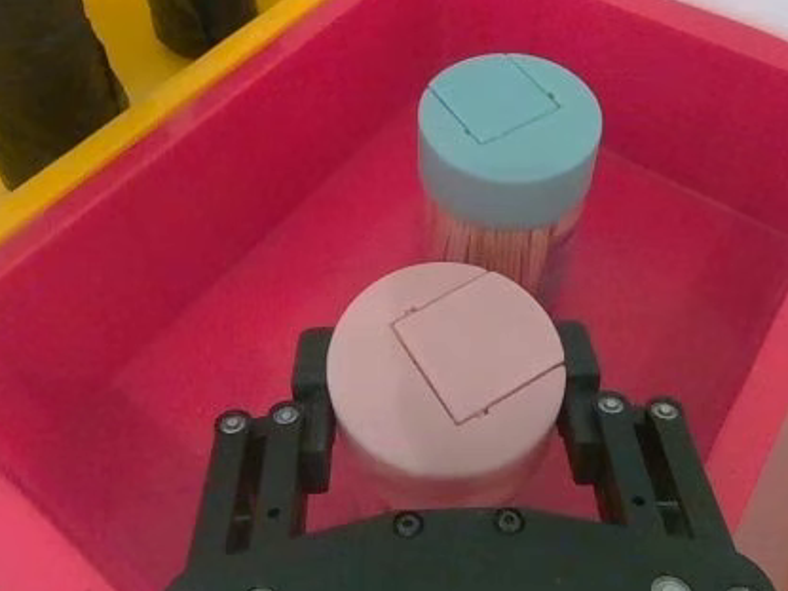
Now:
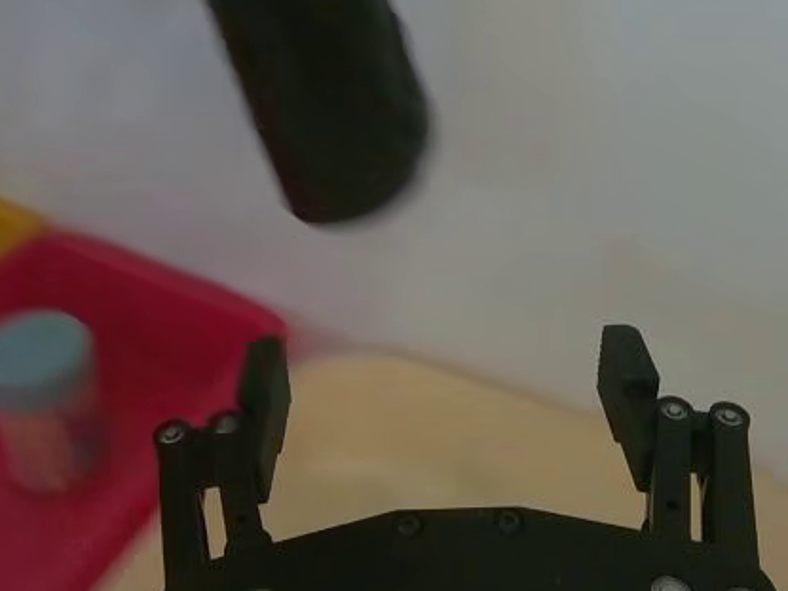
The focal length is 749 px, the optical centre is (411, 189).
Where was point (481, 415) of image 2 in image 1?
out of view
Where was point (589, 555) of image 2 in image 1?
on the gripper
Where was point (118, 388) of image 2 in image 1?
hidden
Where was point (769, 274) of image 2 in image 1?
out of view
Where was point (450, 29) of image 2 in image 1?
out of view
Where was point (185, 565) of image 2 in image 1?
on the gripper
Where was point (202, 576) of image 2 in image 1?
on the gripper
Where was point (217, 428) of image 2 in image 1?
on the gripper
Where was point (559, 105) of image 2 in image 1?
out of view
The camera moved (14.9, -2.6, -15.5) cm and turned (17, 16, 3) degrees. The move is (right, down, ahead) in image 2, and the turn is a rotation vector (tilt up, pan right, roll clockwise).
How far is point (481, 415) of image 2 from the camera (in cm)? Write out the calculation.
Same point in image 1: out of view, so can't triangulate
Depth by eye ~ 35.8 cm
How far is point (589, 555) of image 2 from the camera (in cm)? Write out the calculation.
Same point in image 1: it moves with the camera, so can't triangulate
Depth by eye ~ 10.3 cm
